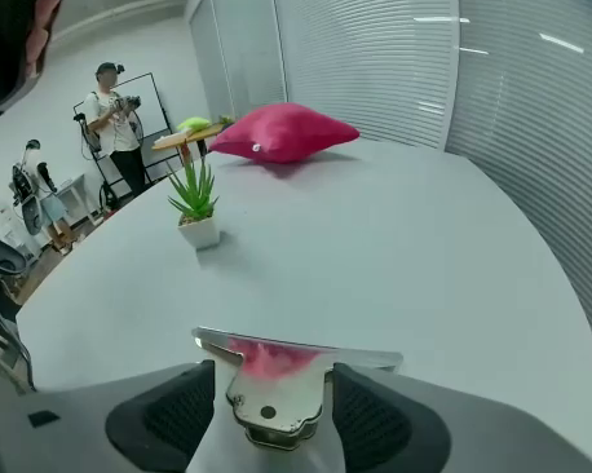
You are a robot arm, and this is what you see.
> How far back from the lens is the small potted plant at pixel [195, 202]?
(A) 75.3 cm
(B) 23.2 cm
(C) 41.8 cm
(D) 135.8 cm
B
> Need to know how much deeper the pink star cushion at pixel [281, 133] is than the white table at pixel [438, 260].
(A) 11.2 cm
(B) 6.9 cm
(C) 18.2 cm
(D) 4.2 cm
C
> Where along the depth axis is the point at [224, 118], counting from the camera?
(A) 386.5 cm
(B) 105.0 cm
(C) 741.7 cm
(D) 201.4 cm
D
> The point at [354, 381] — depth?
(A) 8.9 cm
(B) 6.2 cm
B
> I'm trying to tell which is farther from the camera, the point at [306, 352] or the point at [303, 396].
(A) the point at [306, 352]
(B) the point at [303, 396]
A
> How much distance separates the camera from the point at [166, 207]?
(A) 19.0 cm
(B) 40.3 cm
B
> Depth of the point at [326, 334] from the viewer?
(A) 15.6 cm
(B) 30.3 cm
A
